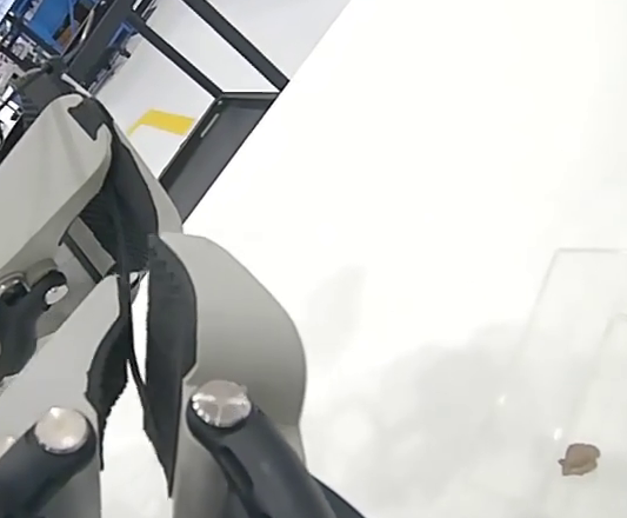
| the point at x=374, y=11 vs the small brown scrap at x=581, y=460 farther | point at x=374, y=11 |
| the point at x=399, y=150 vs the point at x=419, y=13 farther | point at x=419, y=13 |
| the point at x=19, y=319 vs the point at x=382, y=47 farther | point at x=382, y=47 |
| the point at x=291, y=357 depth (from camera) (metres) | 0.095 |
